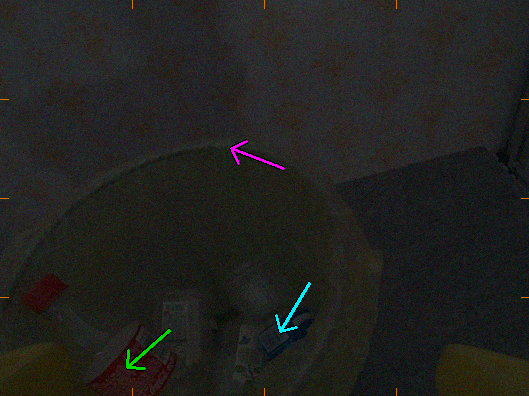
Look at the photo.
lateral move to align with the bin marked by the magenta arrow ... 2 centimeters to the left.
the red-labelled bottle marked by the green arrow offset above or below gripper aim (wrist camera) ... 15 centimeters down.
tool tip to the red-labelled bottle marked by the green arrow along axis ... 14 centimeters.
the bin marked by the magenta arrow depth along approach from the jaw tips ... 25 centimeters.
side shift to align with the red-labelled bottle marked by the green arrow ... 10 centimeters to the left.
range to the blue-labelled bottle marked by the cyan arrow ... 36 centimeters.
